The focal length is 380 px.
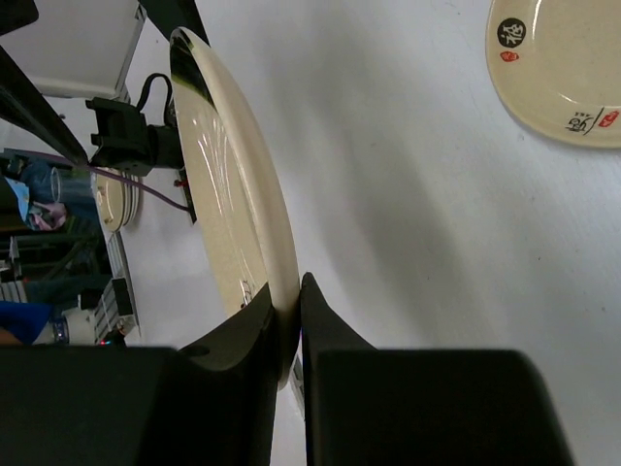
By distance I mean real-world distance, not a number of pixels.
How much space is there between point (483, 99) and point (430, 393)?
277 millimetres

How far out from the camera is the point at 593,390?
0.227 metres

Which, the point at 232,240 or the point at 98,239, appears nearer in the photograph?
the point at 232,240

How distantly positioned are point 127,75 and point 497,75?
752mm

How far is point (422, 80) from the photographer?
29.4 centimetres

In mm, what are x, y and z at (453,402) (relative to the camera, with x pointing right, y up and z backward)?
(12, -14, -32)

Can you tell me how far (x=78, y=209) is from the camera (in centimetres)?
228.9

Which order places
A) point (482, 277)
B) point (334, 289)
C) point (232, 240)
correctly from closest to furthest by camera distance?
point (232, 240), point (482, 277), point (334, 289)

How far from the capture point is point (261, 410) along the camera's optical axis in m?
0.076

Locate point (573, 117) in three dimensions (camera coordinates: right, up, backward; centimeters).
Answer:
(15.5, 7.1, -22.2)

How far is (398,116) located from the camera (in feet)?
1.026

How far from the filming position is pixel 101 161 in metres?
0.476

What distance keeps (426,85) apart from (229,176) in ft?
0.614

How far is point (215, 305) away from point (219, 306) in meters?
0.011

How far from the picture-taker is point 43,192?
2.117 metres

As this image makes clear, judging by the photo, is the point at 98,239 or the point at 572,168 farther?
the point at 98,239

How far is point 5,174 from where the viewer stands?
210.0 centimetres
